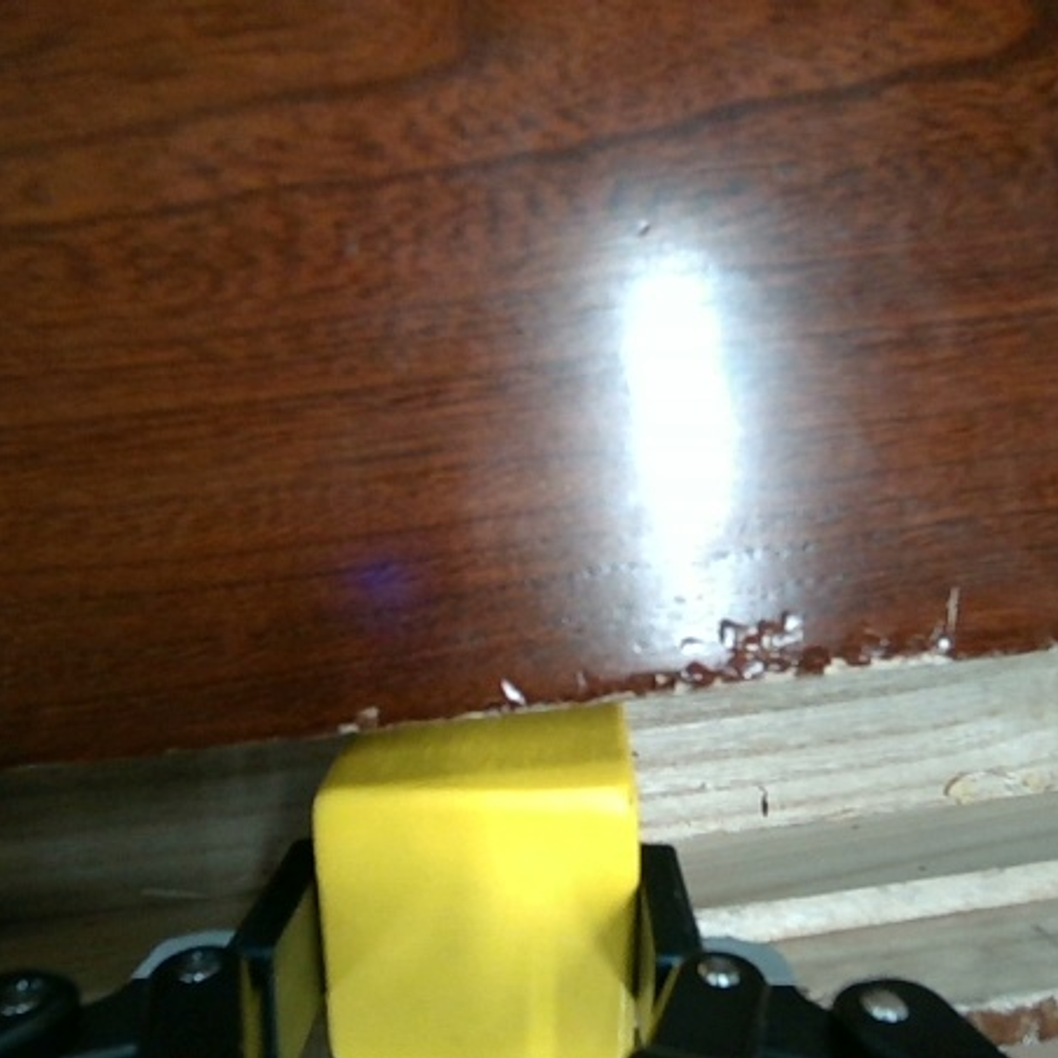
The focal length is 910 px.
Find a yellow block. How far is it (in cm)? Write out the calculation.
Position in the image: (476, 890)
Endpoints: (320, 908), (637, 884)
Size in pixels = √((637 − 320)² + (908 − 884)²) = 318 px
Real size ≈ 4.9 cm
Depth = focal length × real size ÷ size in pixels = 910 × 4.9 ÷ 318 = 14.0 cm
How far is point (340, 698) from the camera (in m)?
0.131
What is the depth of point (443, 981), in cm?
14.1
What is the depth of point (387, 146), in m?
0.130
